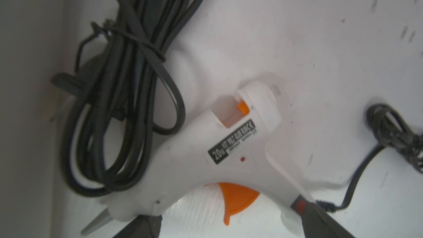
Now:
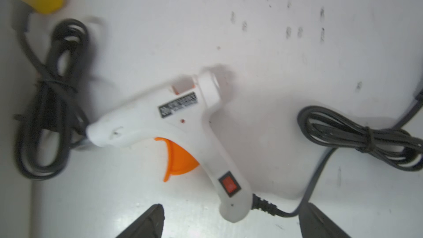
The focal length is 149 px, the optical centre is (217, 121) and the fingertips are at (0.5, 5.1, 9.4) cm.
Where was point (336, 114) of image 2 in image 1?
[400, 118]
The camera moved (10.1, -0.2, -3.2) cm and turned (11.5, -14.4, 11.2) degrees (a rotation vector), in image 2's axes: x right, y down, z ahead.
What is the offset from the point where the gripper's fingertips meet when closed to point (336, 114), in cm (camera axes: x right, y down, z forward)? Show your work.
Same point in image 1: (400, 118)
Lens distortion: small
Without the rotation = (400, 118) rotated by (-11.5, 14.4, -11.2) degrees = (532, 96)
Shift in x = 532 - 336 = 196 px
Pixels from centre = 532 - 217 = 315 px
Depth = (focal length * move right - pixels from centre * move ahead) / shift = (149 * 10.1 - 315 * (-3.2)) / 196 = (1504.9 - (-1008)) / 196 = 2512.9 / 196 = 12.8 cm
Right of the camera = (x - centre x) * depth / focal length = (336 - 217) * 12.8 / 149 = 10.2 cm
Down from the camera = (y - centre y) * depth / focal length = (114 - 121) * 12.8 / 149 = -0.6 cm
From the fingertips = (right, down, depth) - fingertips = (10.2, -0.6, 12.8) - (0.5, 5.1, 9.4) = (9.7, -5.7, 3.4) cm
Is that point where the fingertips would close? no
